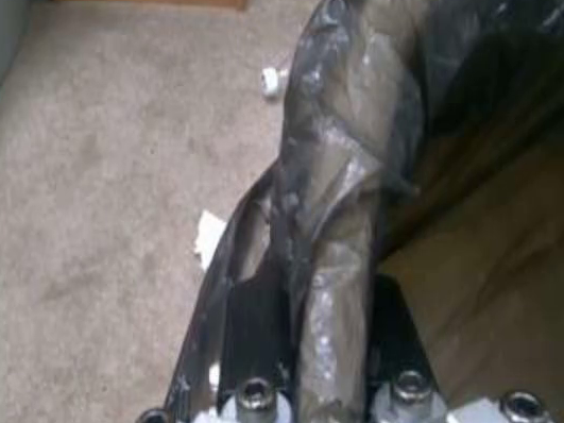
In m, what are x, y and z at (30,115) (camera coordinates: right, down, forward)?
(-0.384, -0.110, 0.798)

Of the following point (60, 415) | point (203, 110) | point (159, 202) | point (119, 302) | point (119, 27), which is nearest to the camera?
point (60, 415)

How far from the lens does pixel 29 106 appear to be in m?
0.81

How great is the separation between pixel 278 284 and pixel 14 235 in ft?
1.98

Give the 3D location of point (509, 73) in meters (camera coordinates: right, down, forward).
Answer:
(0.057, -0.026, 0.136)

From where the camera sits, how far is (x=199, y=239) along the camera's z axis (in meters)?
0.65

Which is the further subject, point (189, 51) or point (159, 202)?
point (189, 51)

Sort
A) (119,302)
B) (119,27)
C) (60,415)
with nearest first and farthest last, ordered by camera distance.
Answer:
(60,415) < (119,302) < (119,27)

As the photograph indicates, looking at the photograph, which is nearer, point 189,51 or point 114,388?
point 114,388

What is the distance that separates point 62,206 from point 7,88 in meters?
0.26

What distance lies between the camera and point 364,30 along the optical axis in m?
0.12

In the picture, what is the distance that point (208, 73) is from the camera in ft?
3.00

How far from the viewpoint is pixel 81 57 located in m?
0.92

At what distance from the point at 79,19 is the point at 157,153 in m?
0.38

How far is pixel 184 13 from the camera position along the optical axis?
3.473 feet

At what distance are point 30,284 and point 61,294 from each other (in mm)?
39

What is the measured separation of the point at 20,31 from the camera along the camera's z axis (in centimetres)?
90.4

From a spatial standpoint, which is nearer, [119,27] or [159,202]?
[159,202]

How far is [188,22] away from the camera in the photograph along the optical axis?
3.387 feet

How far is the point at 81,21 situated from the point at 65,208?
0.43 meters

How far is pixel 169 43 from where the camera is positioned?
3.200 ft

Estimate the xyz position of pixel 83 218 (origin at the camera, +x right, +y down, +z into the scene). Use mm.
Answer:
(-254, 7, 668)

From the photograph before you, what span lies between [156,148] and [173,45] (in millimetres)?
255
